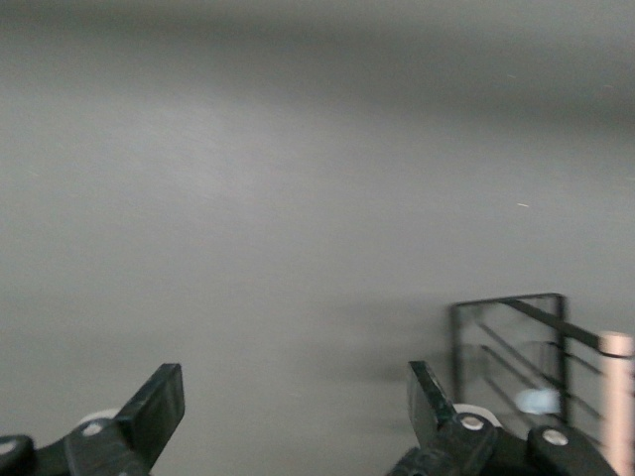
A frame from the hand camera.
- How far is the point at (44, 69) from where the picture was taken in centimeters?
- 44.2 cm
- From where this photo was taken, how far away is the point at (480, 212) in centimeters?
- 45.6 cm
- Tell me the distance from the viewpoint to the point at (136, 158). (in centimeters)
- 44.9 cm
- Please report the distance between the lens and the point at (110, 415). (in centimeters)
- 46.4 cm
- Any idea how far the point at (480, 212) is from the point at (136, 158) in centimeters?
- 41.2 cm
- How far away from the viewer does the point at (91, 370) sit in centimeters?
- 46.1 cm
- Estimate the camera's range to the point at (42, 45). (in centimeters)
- 44.1 cm
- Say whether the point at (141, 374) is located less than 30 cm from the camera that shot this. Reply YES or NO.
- NO
